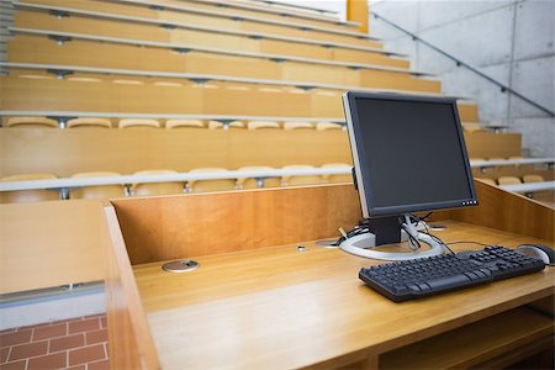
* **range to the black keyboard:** 124 centimetres
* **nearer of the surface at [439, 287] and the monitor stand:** The surface at [439, 287]
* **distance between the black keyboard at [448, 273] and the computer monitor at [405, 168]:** 32 centimetres
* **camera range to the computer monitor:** 143 centimetres
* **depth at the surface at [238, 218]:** 148 centimetres
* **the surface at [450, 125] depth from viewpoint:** 153 centimetres
